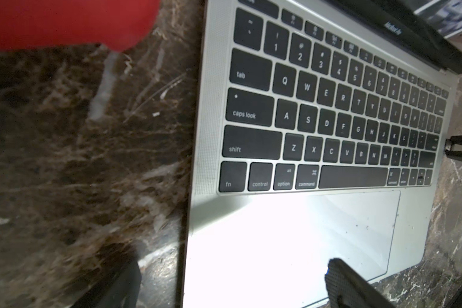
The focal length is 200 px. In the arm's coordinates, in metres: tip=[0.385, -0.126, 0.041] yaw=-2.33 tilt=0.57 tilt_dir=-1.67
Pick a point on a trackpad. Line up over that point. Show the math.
Trackpad: at (358, 224)
Where the gripper would land: (212, 242)
Error right in the image ≈ 0.140 m
Error up in the image ≈ -0.021 m, ignoring height (the point only appears above the landing spot because of the viewpoint)
Image right, in the arm's axes = (cos(yaw), sin(yaw)) = (cos(-2.33), sin(-2.33)) = (-0.688, -0.725)
Image up, in the arm's axes = (-sin(yaw), cos(yaw)) = (0.725, -0.688)
Move = error right × image right + error up × image up = 0.140 × (-0.688, -0.725) + (-0.021) × (0.725, -0.688) = (-0.112, -0.087) m
Goal = tip + move = (0.385, -0.126) + (-0.112, -0.087) = (0.273, -0.213) m
Length of the move = √((-0.112)² + (-0.087)²) = 0.142 m
Lined up to begin with (within 0.02 m)? 0.142 ≥ 0.02, so no
